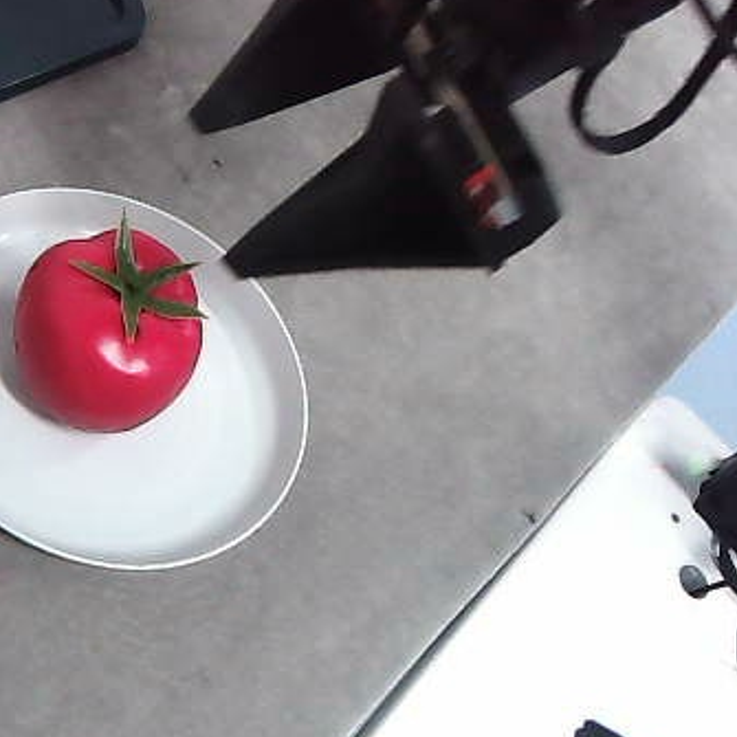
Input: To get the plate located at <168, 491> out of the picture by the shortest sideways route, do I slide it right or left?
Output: Left
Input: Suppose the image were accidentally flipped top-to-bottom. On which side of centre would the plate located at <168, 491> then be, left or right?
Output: Left
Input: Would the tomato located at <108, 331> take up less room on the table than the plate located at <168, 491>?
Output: Yes
